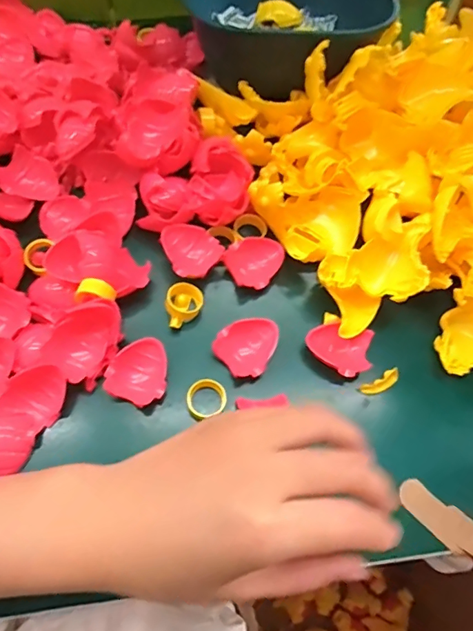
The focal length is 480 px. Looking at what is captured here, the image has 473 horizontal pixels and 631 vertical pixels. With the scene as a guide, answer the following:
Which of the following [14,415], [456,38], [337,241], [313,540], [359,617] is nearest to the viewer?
[313,540]

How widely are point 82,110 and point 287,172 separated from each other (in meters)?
0.16

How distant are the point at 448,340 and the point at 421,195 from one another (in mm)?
106

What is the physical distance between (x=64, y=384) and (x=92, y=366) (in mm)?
21

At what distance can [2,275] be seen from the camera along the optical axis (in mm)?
330

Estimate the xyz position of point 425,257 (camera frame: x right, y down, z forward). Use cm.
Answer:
(14.7, -4.5, 37.2)

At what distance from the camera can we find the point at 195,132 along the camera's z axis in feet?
1.23

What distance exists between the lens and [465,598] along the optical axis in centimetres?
86.8

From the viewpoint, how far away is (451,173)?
13.17 inches

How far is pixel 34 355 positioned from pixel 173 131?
0.19 m

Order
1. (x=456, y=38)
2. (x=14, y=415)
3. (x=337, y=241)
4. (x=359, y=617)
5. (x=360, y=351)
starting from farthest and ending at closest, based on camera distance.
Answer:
(x=359, y=617) → (x=456, y=38) → (x=337, y=241) → (x=360, y=351) → (x=14, y=415)

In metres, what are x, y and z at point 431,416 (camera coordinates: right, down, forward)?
(0.140, 0.073, 0.345)

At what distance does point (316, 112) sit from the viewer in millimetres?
373

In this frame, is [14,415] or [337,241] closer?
[14,415]

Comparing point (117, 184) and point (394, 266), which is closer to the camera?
point (394, 266)

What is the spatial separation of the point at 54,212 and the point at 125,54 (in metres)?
0.17

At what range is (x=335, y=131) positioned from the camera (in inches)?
15.41

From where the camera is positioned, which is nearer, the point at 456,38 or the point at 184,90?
the point at 184,90

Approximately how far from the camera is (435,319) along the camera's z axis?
35.4 cm

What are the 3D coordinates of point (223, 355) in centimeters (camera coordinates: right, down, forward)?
(-0.9, 2.8, 32.9)

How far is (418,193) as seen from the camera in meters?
0.34

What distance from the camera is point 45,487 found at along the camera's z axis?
7.99 inches

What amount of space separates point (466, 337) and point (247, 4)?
407mm
